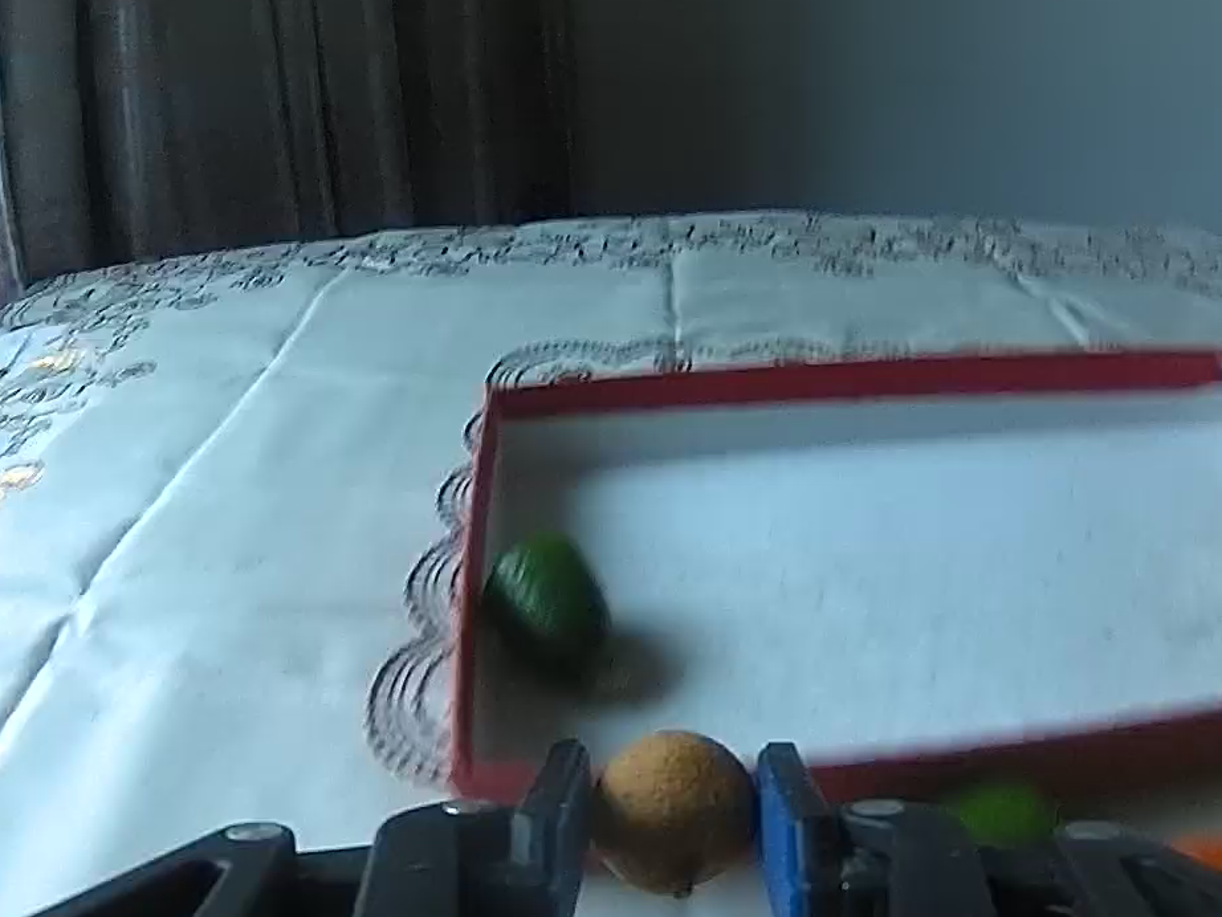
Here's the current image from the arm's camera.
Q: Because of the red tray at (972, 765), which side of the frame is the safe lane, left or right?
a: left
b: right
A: a
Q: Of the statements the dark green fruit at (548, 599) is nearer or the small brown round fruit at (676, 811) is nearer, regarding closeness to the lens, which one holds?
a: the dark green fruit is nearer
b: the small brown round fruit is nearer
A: b
